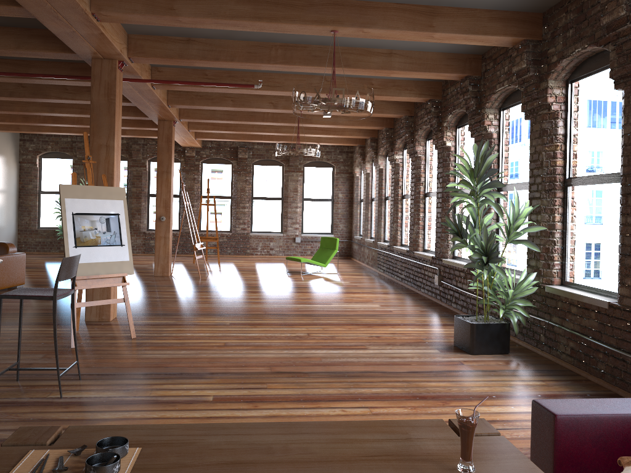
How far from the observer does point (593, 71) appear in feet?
16.2

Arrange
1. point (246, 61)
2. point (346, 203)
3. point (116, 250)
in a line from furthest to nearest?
point (346, 203) → point (246, 61) → point (116, 250)

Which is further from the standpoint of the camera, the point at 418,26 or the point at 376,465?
the point at 418,26

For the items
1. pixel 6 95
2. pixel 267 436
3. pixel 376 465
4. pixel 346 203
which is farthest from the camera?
pixel 346 203

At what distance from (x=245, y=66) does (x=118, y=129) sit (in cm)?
171

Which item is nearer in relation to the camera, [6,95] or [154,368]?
[154,368]

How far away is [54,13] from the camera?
4.92 m

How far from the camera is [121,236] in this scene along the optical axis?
5.77 metres

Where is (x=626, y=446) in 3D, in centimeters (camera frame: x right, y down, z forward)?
(121, 92, 212)

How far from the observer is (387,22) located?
17.3 feet

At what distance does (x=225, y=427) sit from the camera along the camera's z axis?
2007mm

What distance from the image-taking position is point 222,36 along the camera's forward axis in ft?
21.0

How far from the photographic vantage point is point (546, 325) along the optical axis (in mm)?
5310

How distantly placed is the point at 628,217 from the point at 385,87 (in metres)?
4.70

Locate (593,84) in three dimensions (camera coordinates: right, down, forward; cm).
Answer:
(254, -116, 499)

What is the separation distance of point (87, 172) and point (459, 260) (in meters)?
5.14

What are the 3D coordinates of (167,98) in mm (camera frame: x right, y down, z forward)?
(-2524, -1924, 9334)

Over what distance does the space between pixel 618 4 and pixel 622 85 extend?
24.6 inches

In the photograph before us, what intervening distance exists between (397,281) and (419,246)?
1.32m

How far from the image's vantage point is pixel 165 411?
3.63 meters

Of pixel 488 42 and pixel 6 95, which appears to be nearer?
pixel 488 42

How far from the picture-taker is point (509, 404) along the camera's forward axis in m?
3.93

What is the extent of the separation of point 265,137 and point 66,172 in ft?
19.6
